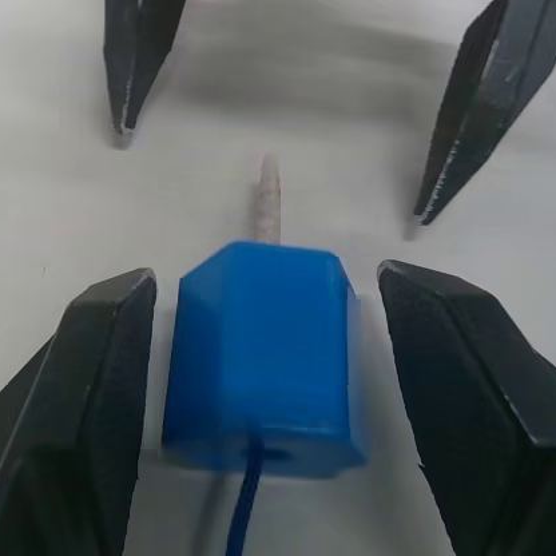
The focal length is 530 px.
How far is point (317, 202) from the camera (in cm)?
12.8
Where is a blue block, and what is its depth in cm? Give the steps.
Pixel: (265, 368)
Edges: (264, 446), (280, 246)
Span in pixels = √((280 - 264)² + (446 - 246)²) = 201 px
Physical span ≈ 3.1 cm
Distance from the camera = focal length × physical span / span in pixels = 530 × 3.1 / 201 = 8.2 cm
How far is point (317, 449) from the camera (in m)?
0.08
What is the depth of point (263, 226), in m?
0.11
